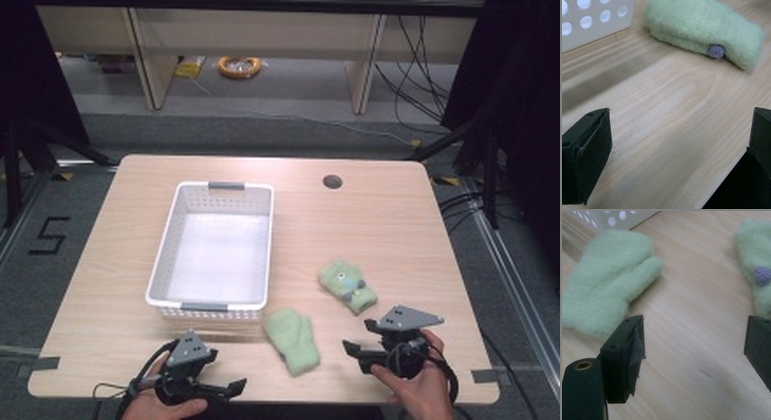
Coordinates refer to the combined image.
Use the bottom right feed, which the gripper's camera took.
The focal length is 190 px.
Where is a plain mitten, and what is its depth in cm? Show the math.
Pixel: (608, 282)
Opposite edges: (568, 327), (644, 235)
Size in the image = √((644 - 568)² + (327 - 235)²) = 119 px
Physical size ≈ 10.9 cm
Depth = focal length · physical size / size in the image = 190 · 10.9 / 119 = 17.4 cm
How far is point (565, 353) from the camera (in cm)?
15.4
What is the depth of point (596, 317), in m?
0.14
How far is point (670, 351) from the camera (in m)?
0.15
